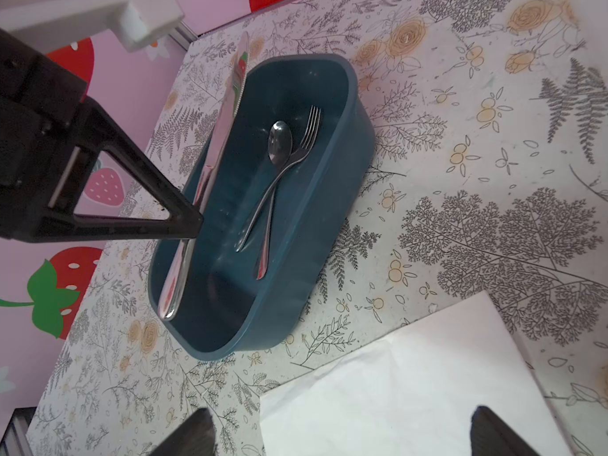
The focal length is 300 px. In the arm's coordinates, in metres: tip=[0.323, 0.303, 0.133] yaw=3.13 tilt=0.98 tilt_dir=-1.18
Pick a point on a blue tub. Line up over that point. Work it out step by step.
Blue tub: pixel (318, 255)
Spot straight below the gripper: (434, 408)
Offset right in the image ~ -0.073 m
Offset up in the image ~ 0.105 m
Image right, in the arm's axes = (cos(yaw), sin(yaw)) = (cos(3.13), sin(3.13)) = (-1.000, 0.012)
Image up, in the arm's axes = (-sin(yaw), cos(yaw)) = (-0.012, -1.000)
Move = offset right * image right + offset up * image up = -0.073 * (-1.000, 0.012) + 0.105 * (-0.012, -1.000) = (0.072, -0.106) m
New position = tip + move = (0.323, 0.303) + (0.072, -0.106) = (0.395, 0.197) m
Length of the move = sqrt(0.072**2 + (-0.106)**2) = 0.128 m
Lined up before the move (within 0.02 m)? 0.128 >= 0.02, so no
